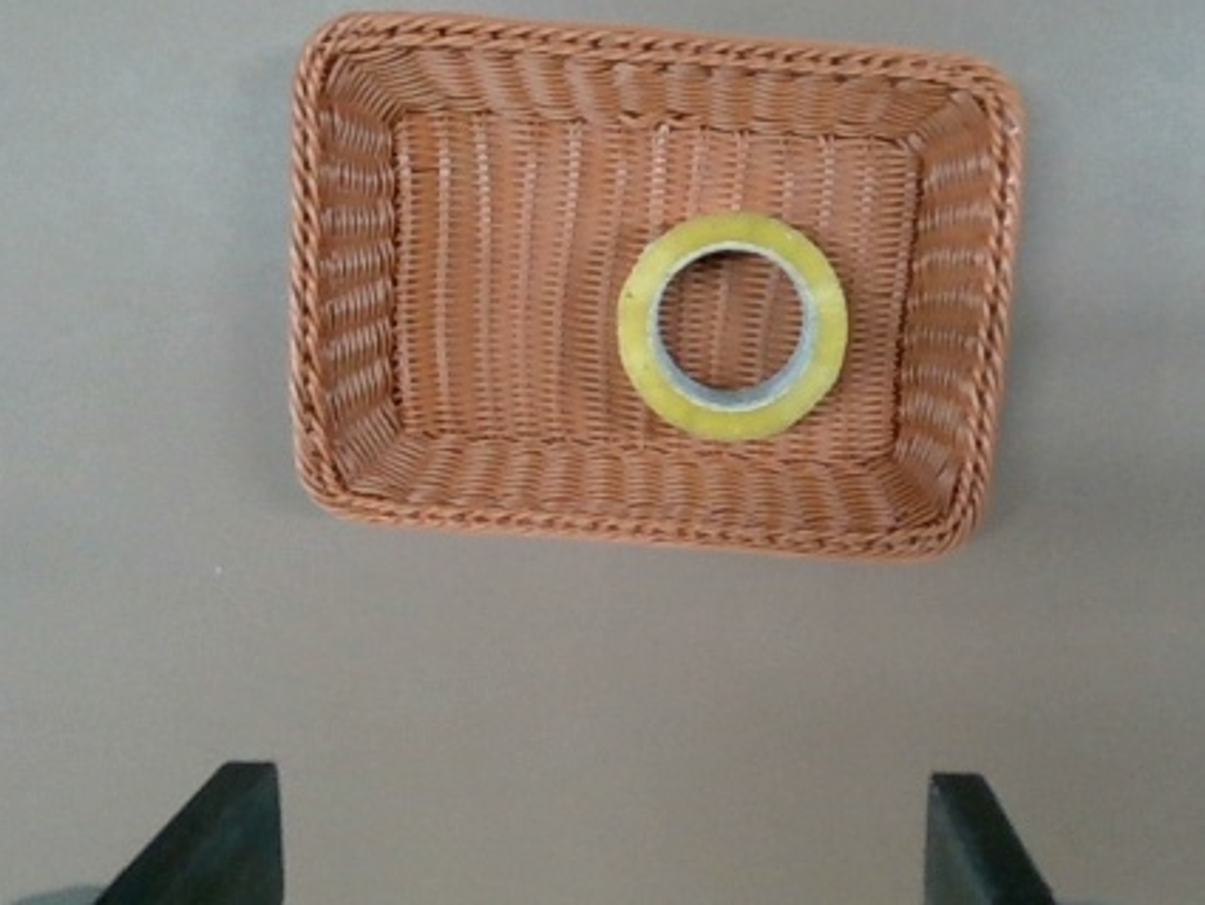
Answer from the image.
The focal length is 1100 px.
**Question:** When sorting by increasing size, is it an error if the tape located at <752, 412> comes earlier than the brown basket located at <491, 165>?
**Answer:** no

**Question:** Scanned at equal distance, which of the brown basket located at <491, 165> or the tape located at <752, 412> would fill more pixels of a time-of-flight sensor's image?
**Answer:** the brown basket

